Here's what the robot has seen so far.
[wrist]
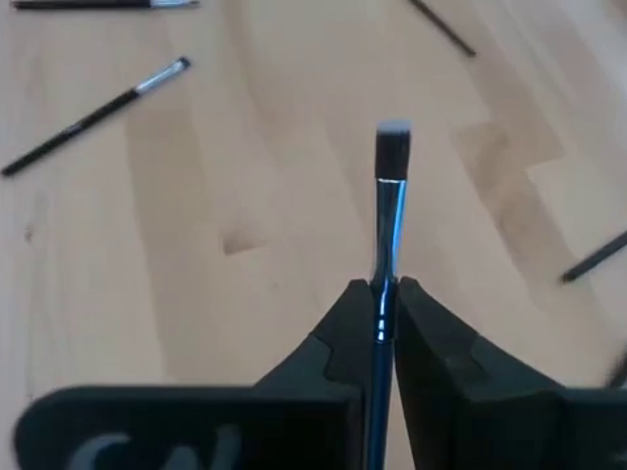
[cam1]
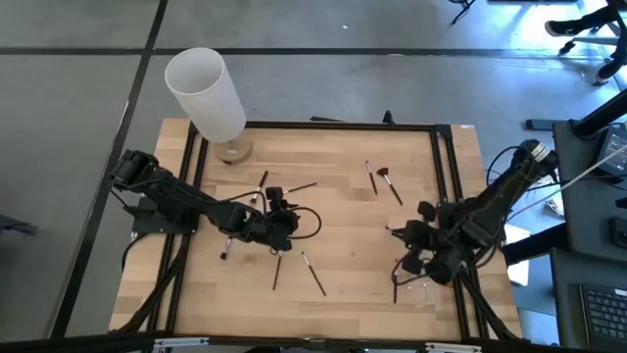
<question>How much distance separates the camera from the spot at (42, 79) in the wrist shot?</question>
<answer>32.8 cm</answer>
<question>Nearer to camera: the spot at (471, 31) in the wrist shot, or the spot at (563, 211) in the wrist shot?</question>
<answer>the spot at (563, 211) in the wrist shot</answer>
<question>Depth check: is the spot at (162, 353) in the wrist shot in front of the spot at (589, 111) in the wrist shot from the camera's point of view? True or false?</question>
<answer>true</answer>
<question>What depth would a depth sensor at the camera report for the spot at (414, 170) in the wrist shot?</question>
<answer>30.8 cm</answer>
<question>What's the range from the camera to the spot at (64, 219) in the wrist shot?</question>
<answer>27.8 cm</answer>
